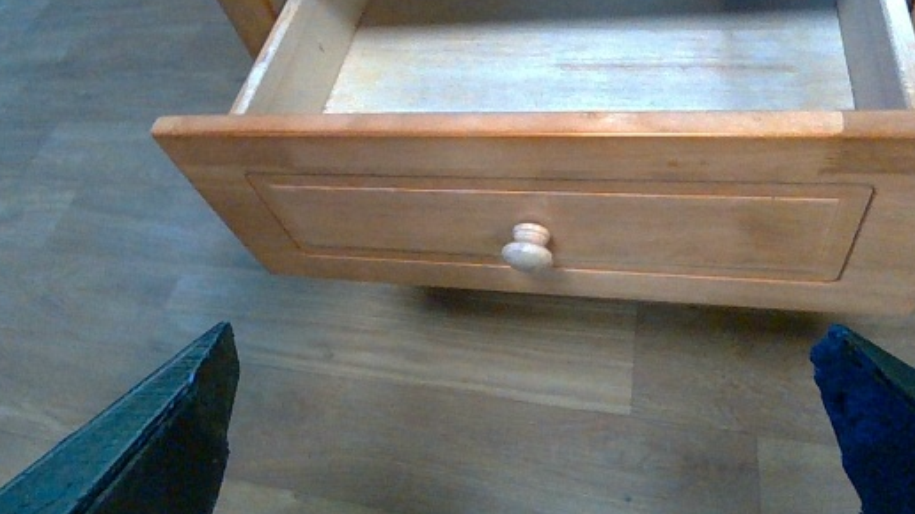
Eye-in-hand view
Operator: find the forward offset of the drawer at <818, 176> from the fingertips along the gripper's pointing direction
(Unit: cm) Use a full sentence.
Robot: In the gripper's forward direction, the gap from the tips to the drawer at <818, 176> measures 17.2 centimeters.
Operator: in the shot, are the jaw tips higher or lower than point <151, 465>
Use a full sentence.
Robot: The jaw tips are higher in the shot.
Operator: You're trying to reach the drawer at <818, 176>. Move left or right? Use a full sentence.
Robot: In this image, the drawer at <818, 176> sits on the gripper's right.
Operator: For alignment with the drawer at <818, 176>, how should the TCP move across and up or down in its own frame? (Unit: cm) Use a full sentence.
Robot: The gripper should go 13.8 centimeters to the right and 7.0 centimeters down.
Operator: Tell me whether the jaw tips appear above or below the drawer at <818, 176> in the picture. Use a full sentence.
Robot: The jaw tips appear below the drawer at <818, 176> in the picture.
